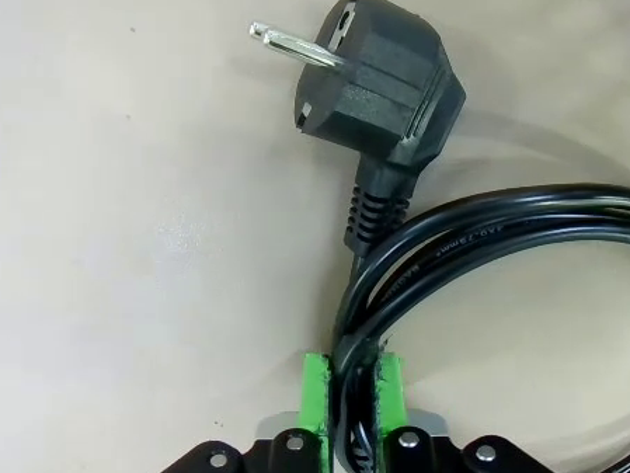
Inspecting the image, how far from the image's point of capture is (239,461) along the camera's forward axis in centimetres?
10.3

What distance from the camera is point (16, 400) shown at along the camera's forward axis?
0.18 metres

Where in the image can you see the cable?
(582, 216)

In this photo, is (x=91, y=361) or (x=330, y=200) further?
(x=91, y=361)

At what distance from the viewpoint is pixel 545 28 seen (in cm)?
13.0

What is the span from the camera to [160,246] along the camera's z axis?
0.520ft

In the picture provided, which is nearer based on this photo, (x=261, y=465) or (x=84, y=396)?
(x=261, y=465)

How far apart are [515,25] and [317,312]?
10.7 cm

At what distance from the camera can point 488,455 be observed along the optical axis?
97 mm

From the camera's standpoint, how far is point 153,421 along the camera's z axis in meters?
0.18

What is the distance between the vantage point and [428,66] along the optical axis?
4.23 inches

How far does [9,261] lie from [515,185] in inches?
6.96

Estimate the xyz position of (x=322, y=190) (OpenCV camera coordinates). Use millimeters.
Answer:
(2, -14, 150)

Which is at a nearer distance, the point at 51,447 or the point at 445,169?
the point at 445,169

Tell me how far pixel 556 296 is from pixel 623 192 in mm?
42

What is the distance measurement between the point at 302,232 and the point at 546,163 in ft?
0.26

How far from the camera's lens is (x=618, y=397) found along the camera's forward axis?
166 millimetres

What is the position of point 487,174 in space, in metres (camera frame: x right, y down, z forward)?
(0.051, -0.019, 0.145)
